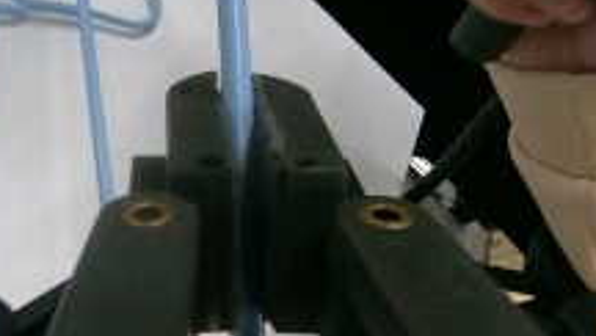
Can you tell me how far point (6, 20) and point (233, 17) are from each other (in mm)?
185

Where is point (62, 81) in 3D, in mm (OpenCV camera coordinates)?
(-104, -38, 251)

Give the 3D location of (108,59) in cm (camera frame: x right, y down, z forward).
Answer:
(-9.0, -5.2, 27.7)

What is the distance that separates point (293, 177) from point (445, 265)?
23mm

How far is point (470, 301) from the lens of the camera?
0.065 meters

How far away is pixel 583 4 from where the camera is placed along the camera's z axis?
0.242 metres

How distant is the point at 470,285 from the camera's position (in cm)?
6.8

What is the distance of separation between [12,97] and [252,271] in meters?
0.180

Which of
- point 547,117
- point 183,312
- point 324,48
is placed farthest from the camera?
point 324,48

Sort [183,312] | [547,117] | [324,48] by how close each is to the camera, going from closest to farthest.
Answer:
[183,312]
[547,117]
[324,48]

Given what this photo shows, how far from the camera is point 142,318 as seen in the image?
5.7 centimetres

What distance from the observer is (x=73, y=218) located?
22.5 cm

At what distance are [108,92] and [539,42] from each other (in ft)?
0.614

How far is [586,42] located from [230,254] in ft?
0.731

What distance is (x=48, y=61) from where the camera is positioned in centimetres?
25.1

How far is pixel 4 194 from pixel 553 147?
24.4cm

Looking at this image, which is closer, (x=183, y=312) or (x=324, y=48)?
(x=183, y=312)

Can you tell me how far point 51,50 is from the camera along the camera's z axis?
0.835 feet

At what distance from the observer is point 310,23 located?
41.4 centimetres

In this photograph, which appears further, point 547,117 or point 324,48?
point 324,48

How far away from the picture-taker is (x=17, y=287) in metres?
0.196

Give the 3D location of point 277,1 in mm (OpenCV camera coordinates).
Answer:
(-15, -110, 399)
